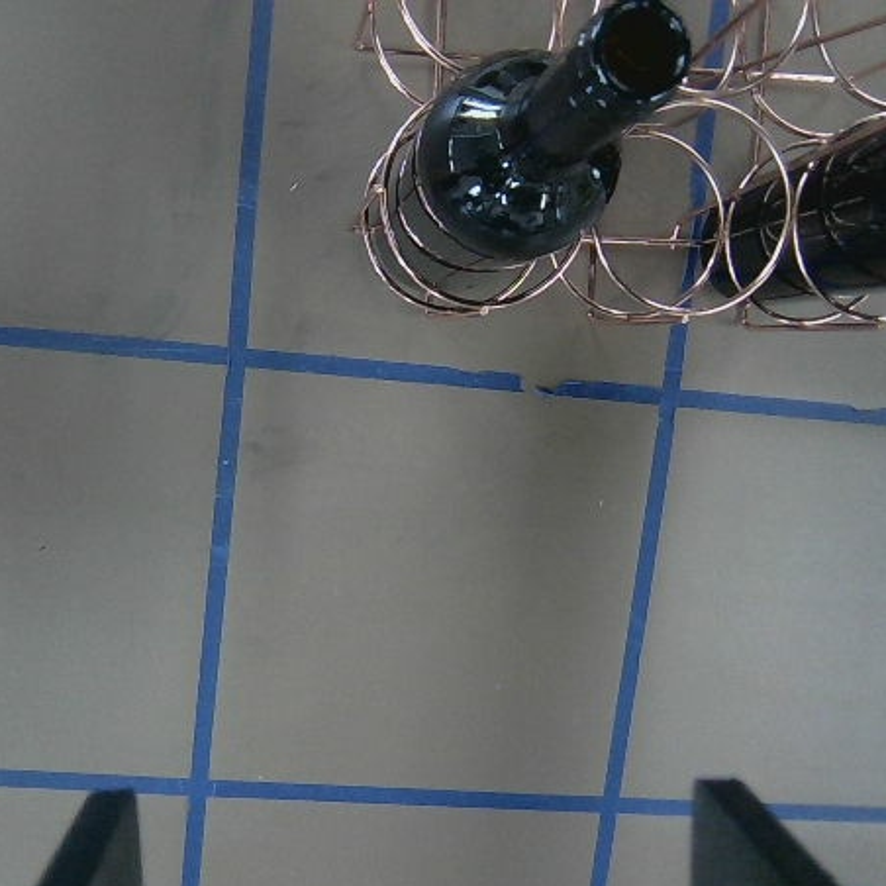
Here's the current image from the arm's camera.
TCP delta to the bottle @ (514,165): Right: 44 mm, up: 145 mm, forward: 148 mm
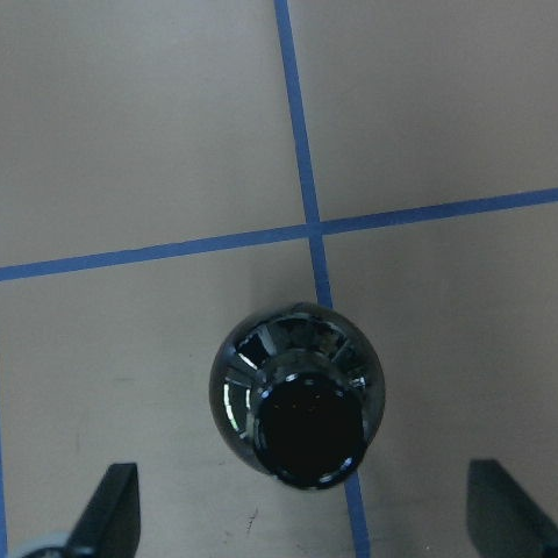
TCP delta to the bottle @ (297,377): Left: 3 mm, up: 39 mm, back: 33 mm
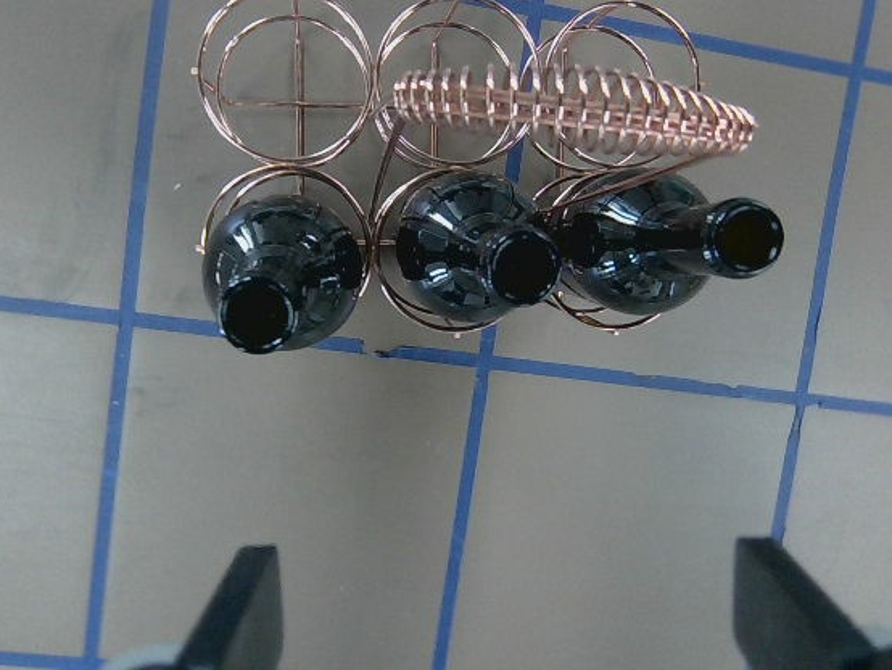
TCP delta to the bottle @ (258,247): Left: 91 mm, up: 60 mm, forward: 158 mm
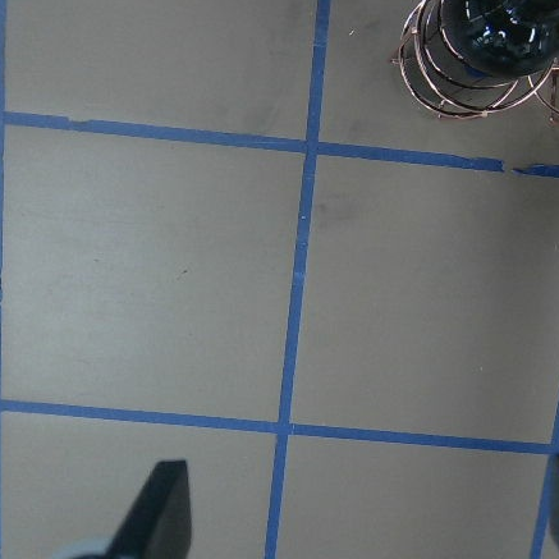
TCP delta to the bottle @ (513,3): Right: 77 mm, up: 163 mm, forward: 130 mm
